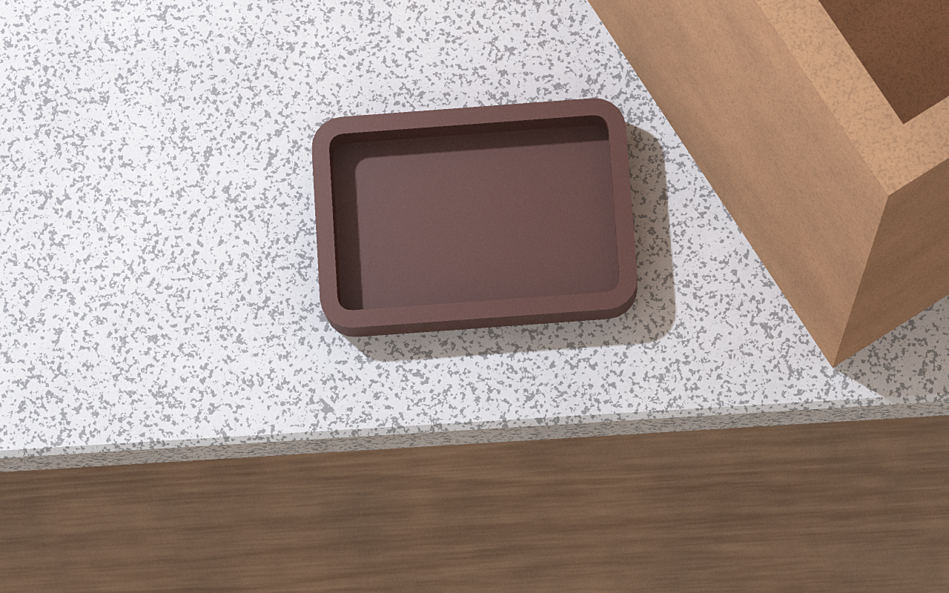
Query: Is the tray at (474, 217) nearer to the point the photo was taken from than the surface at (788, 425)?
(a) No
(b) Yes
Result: (b) Yes
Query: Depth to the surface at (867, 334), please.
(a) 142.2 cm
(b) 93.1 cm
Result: (b) 93.1 cm
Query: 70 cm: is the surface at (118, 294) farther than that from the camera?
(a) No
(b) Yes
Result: (b) Yes
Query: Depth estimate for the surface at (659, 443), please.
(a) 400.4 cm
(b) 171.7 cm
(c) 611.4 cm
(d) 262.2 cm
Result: (b) 171.7 cm
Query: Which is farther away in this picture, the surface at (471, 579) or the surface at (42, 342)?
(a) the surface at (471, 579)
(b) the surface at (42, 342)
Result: (a) the surface at (471, 579)
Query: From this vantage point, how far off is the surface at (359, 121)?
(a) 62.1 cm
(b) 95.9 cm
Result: (b) 95.9 cm
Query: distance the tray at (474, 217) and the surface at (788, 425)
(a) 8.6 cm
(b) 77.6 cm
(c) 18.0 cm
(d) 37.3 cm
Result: (b) 77.6 cm
